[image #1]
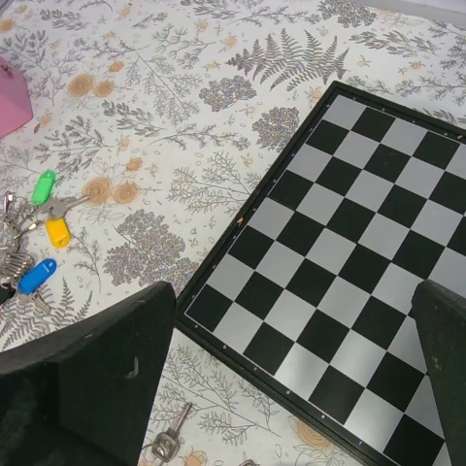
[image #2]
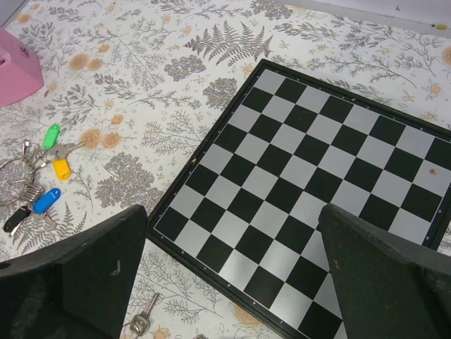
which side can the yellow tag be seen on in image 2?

left

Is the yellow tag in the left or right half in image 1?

left

